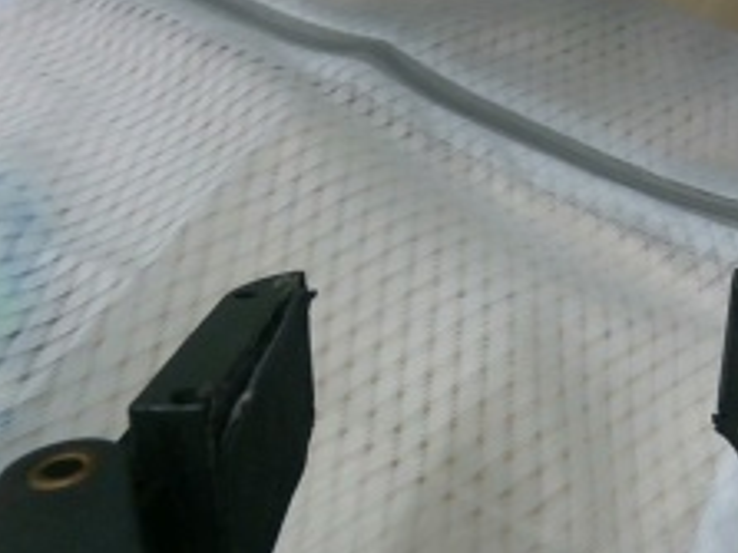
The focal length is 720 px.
1. Pick the nearer of the spot at (630, 359) and the spot at (186, 405).
The spot at (186, 405).
2. Pick the nearer of the spot at (690, 104) and the spot at (554, 485).
The spot at (554, 485).
3. Pick the nearer of the spot at (372, 243) and the spot at (736, 548).
The spot at (736, 548).
4. What's the z-distance of the spot at (64, 412) from the camera?
17.5 centimetres.
5. Could you work out the distance between the spot at (736, 548) and the spot at (372, 243)?
11.7 centimetres.
